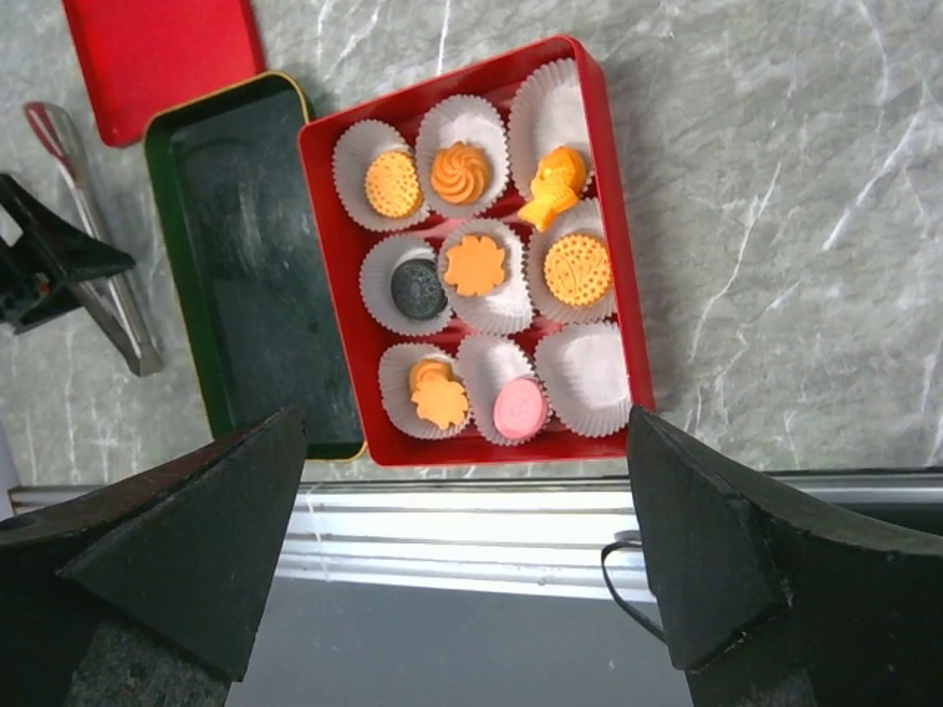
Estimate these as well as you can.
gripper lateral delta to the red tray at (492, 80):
right 9 millimetres
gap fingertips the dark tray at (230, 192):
440 millimetres
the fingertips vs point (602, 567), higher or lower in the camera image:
higher
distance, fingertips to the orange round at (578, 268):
255 millimetres
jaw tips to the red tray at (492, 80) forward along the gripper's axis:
285 millimetres
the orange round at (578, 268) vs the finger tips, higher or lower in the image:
higher
